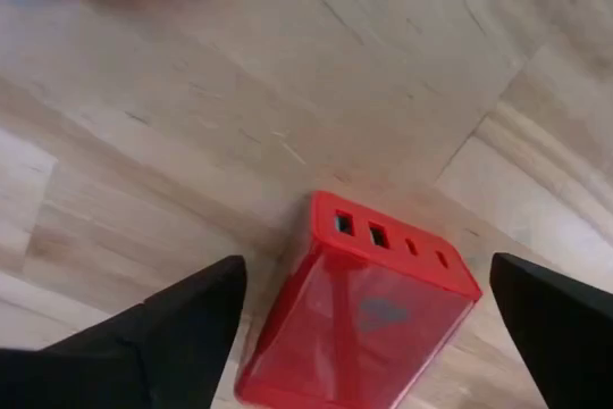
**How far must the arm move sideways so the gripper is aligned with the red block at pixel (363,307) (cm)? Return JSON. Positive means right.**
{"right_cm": -0.5}

